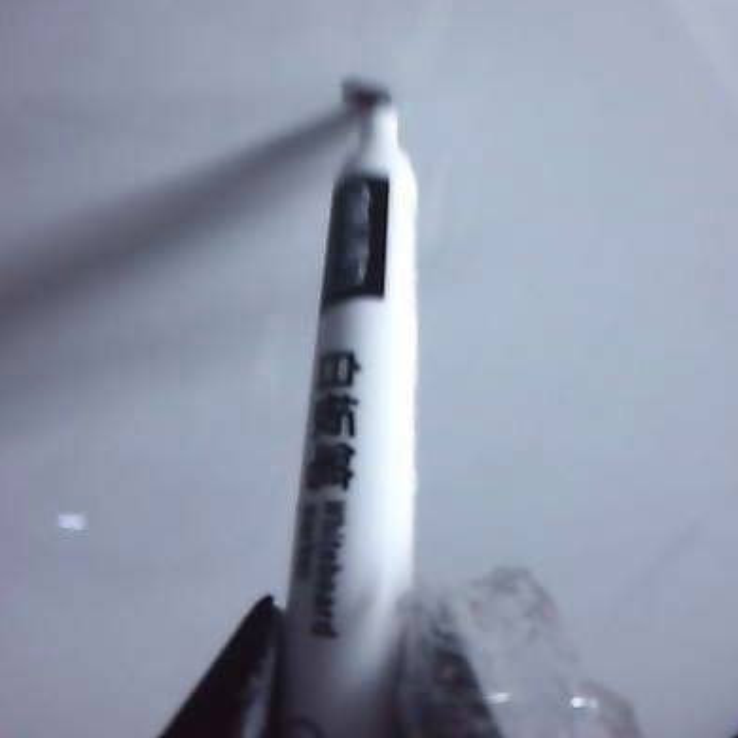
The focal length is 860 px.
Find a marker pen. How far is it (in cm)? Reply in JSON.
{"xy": [352, 557], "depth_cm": 9.2}
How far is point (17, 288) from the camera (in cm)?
19.7
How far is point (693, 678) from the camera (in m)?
0.298
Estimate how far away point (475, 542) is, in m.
0.252
